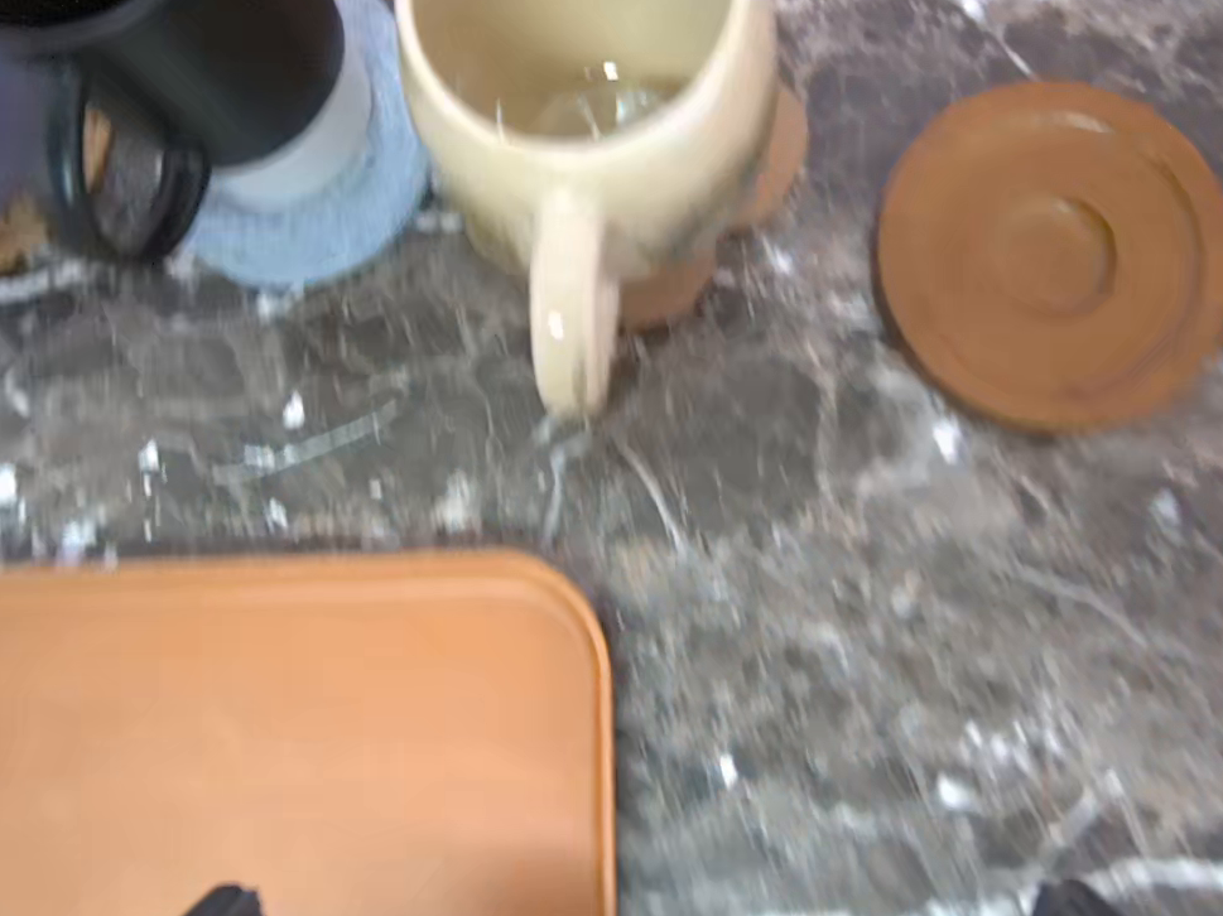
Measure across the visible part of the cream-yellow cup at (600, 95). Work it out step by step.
Physical size ≈ 9.0 cm
Opposite edges: (437, 172), (773, 15)
Apparent size = √((773 − 437)² + (172 − 15)²) = 371 px
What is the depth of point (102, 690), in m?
0.28
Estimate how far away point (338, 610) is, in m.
0.27
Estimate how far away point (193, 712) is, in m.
0.27
